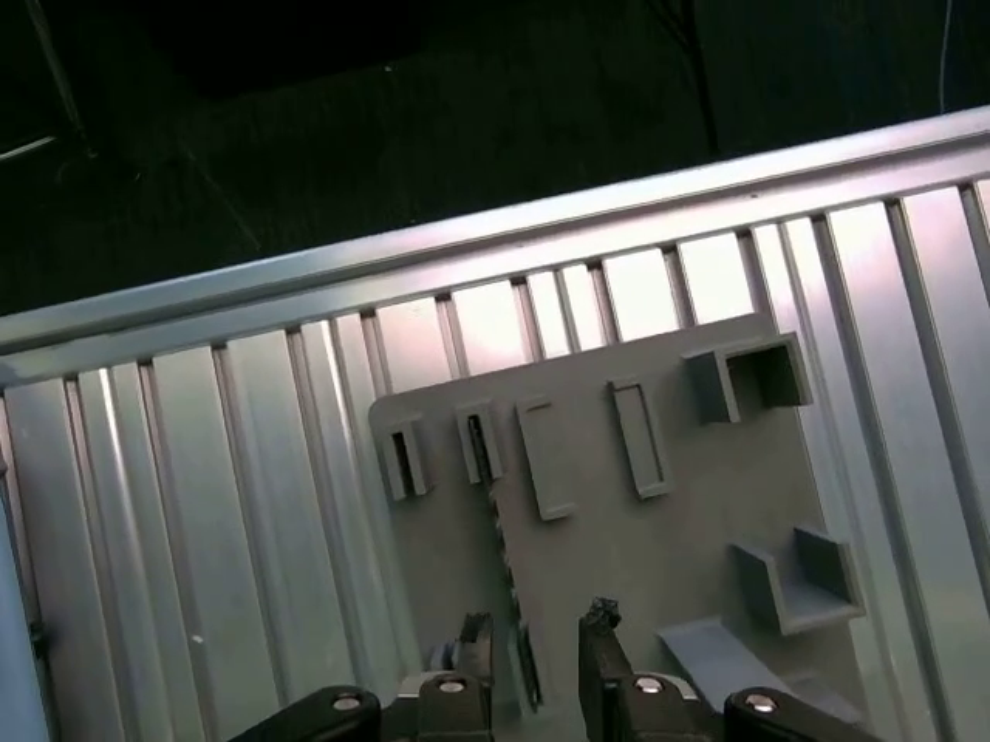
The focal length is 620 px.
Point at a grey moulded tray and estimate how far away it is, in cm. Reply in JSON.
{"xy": [627, 498], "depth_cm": 30.2}
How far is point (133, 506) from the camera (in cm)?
31.0
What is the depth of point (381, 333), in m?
0.314
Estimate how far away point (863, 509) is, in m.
0.308
